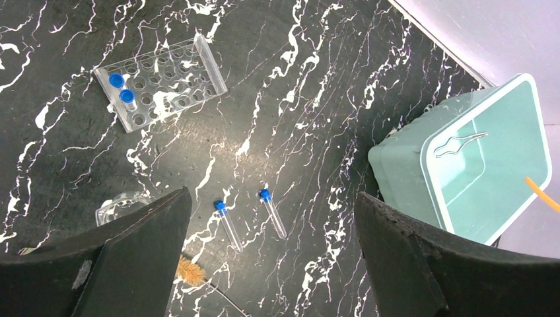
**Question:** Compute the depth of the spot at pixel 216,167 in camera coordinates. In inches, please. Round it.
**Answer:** roughly 16 in

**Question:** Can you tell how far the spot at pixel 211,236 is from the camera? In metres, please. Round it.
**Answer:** roughly 0.41 m

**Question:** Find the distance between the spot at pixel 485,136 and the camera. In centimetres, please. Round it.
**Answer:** roughly 57 cm

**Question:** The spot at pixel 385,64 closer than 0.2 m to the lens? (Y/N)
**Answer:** N

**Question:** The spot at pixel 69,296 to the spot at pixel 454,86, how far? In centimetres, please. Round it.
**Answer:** roughly 72 cm

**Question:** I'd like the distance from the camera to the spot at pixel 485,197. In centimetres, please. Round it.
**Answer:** roughly 53 cm

